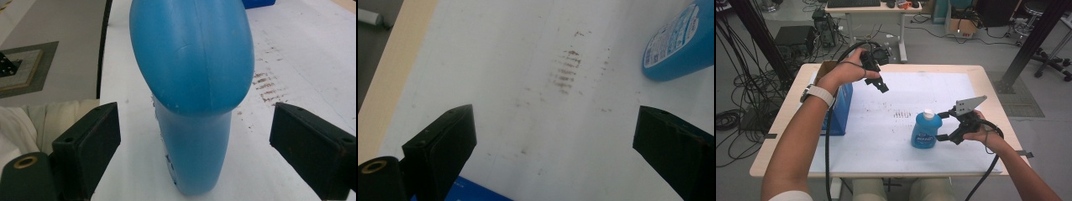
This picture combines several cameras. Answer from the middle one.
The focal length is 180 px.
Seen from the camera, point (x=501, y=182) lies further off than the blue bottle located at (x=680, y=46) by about 0.09 m.
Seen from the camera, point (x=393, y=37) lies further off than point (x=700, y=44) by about 0.16 m.
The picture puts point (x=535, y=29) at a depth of 0.30 m.
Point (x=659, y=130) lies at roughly 0.07 m from the camera.
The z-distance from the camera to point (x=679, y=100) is 0.27 m.
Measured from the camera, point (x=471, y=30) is 0.31 m away.
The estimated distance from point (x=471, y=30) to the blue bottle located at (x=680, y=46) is 0.30 m.
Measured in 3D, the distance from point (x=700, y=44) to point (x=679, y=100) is 0.13 m.
